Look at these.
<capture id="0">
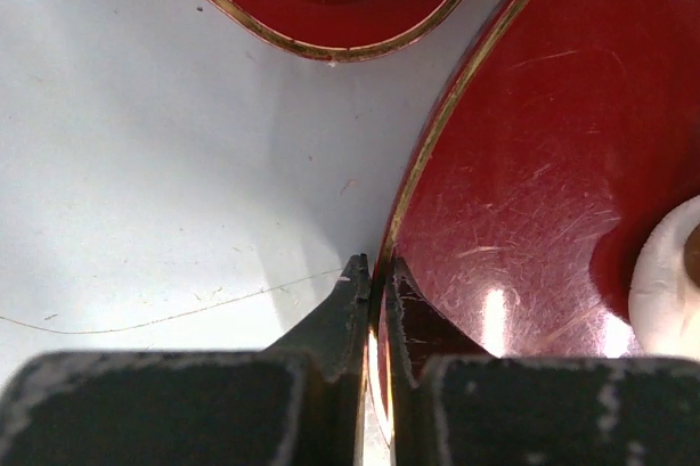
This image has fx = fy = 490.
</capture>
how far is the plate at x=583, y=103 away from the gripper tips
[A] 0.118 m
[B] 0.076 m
[B]
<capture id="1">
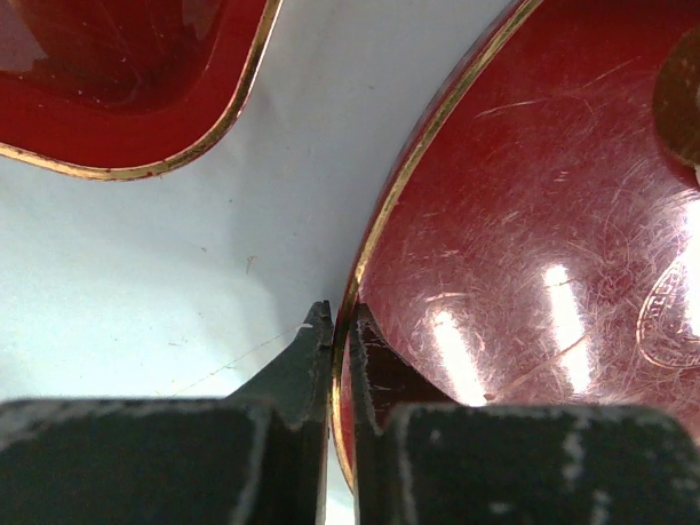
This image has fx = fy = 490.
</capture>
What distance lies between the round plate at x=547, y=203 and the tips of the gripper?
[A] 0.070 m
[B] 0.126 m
[A]
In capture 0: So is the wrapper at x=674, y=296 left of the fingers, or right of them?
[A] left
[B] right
[B]
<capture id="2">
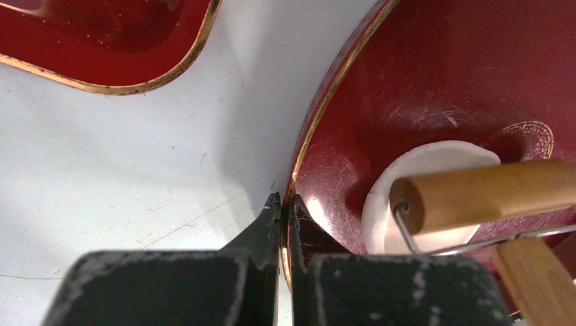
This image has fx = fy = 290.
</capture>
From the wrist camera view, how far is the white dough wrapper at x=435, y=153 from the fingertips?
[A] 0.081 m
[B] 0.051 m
[A]
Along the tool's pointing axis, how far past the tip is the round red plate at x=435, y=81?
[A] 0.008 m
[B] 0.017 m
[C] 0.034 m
[C]
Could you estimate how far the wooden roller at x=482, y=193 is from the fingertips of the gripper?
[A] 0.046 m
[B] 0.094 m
[B]
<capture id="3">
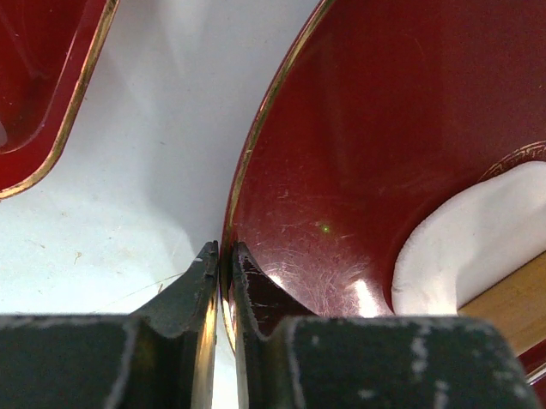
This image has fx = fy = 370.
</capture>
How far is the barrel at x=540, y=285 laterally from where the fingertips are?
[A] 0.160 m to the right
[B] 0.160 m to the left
[A]
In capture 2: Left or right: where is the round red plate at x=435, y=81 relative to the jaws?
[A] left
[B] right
[B]
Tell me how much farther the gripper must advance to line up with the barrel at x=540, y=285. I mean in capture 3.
0.006 m
